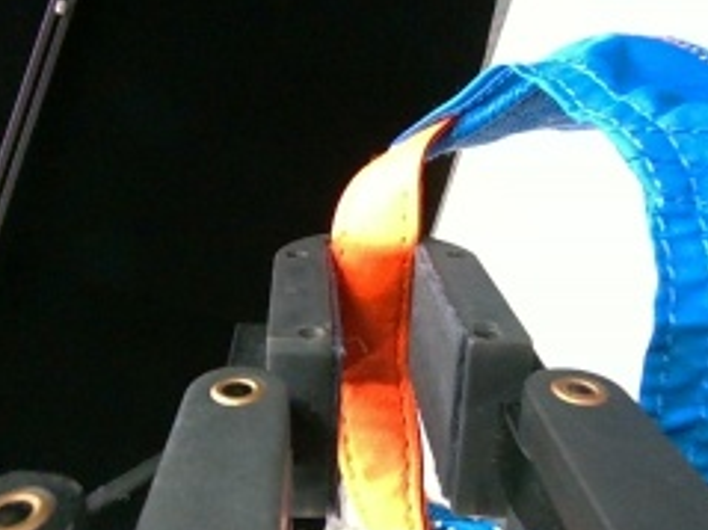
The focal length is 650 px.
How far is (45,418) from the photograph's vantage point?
1152mm

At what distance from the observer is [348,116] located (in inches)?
51.74

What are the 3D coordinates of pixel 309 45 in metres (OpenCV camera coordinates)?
(-0.088, -0.429, 1.244)

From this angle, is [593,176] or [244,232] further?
[244,232]

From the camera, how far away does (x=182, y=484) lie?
58mm

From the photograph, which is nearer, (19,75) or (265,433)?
(265,433)

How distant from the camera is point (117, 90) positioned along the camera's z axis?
108.5 cm

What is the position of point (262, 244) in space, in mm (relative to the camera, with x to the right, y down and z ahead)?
(-186, -42, 1284)

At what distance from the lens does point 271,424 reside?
2.64 inches

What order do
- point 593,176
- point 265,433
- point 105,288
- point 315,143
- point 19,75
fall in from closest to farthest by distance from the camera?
1. point 265,433
2. point 593,176
3. point 19,75
4. point 105,288
5. point 315,143

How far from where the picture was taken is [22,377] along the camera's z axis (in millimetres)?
1112

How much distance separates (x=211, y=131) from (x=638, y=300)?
2.972 feet

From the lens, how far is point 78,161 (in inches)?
42.51

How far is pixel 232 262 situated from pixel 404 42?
58.1 cm

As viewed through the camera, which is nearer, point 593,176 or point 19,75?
point 593,176

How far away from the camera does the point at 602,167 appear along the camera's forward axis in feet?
1.67

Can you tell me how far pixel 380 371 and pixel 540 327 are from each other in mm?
418

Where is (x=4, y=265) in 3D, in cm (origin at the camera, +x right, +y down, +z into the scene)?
(-59.4, 0.0, 105.5)

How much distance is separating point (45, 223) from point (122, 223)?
0.13 metres

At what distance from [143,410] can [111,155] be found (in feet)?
1.63

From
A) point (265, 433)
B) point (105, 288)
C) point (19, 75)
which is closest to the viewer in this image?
point (265, 433)

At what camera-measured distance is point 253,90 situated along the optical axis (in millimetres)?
1207

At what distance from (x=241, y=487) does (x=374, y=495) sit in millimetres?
80
